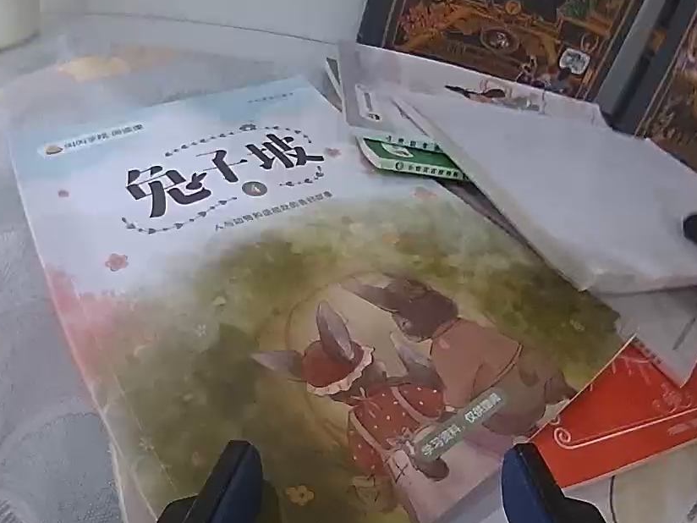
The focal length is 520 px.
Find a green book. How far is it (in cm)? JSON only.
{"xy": [389, 157], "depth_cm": 22.6}
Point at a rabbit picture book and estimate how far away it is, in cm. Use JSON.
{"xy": [314, 306], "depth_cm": 16.6}
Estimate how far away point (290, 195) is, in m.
0.203
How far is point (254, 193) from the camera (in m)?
0.199
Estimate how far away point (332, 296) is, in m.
0.170
